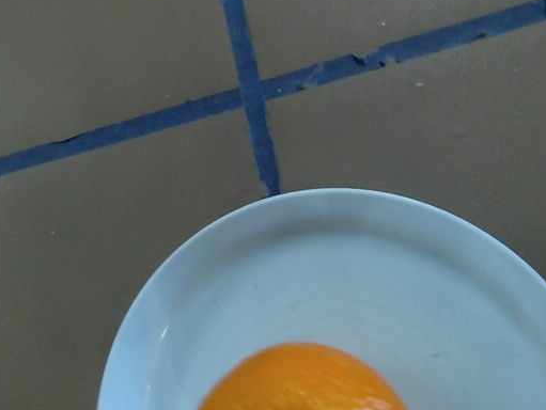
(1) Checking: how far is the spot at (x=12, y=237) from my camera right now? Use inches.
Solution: 9.6 in
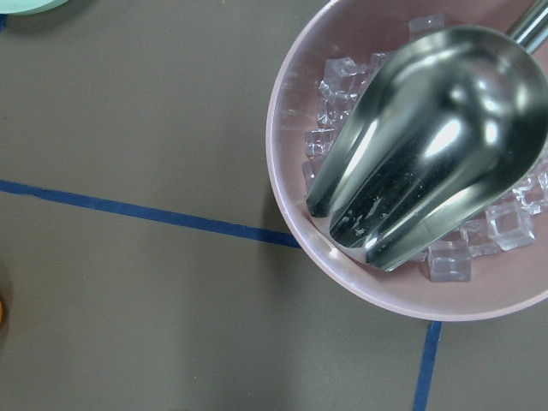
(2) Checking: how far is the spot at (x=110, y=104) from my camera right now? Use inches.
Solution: 13.0 in
